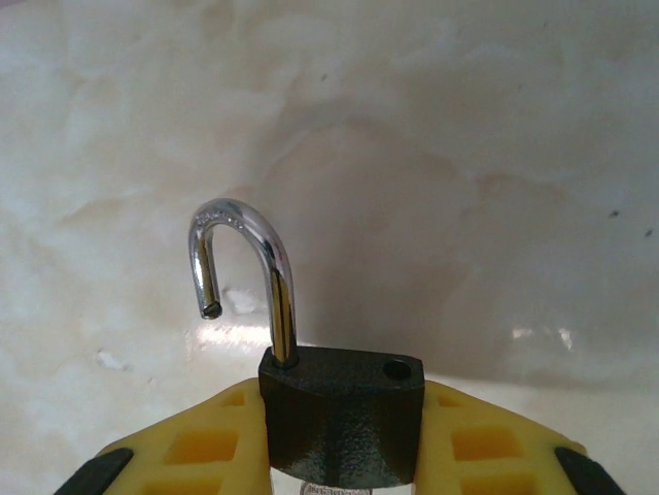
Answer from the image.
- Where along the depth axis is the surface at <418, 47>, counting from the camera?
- roughly 8.2 cm
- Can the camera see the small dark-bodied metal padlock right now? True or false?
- true
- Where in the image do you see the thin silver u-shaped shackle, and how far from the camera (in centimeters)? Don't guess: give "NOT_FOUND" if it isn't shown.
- <247, 268>, 10.5 cm
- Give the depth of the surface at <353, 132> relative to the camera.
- roughly 9.0 cm
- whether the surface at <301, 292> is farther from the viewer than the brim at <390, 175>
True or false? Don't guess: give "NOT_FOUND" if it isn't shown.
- NOT_FOUND
